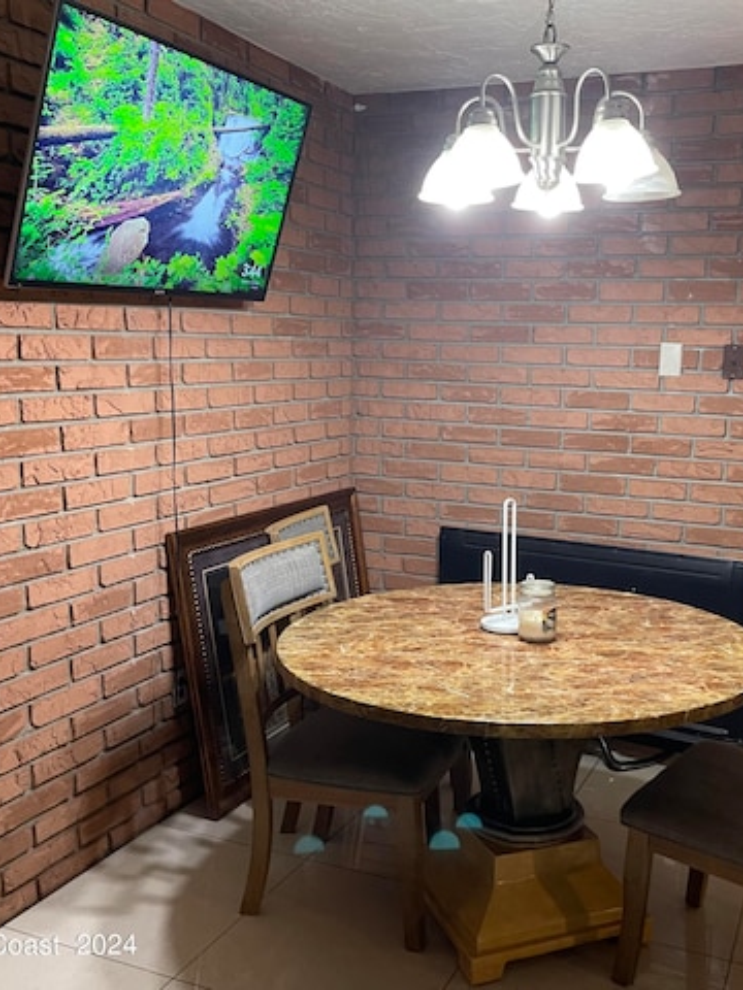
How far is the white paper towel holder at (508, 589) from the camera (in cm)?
241.9
